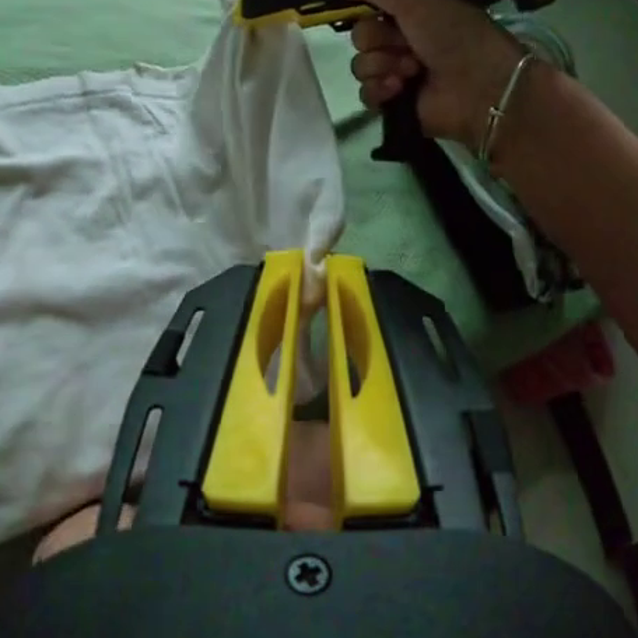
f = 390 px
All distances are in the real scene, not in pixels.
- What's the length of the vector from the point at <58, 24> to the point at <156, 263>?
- 16.3 inches
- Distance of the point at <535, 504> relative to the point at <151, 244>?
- 67.2 inches
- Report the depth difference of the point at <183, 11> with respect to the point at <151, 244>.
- 6.9 inches
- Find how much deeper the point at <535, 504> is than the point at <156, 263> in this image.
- 41.3 inches
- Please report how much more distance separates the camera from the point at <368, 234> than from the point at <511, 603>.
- 18.7 inches
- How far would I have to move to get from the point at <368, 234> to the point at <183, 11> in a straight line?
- 20.2 inches
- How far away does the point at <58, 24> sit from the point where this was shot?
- 14.7 inches
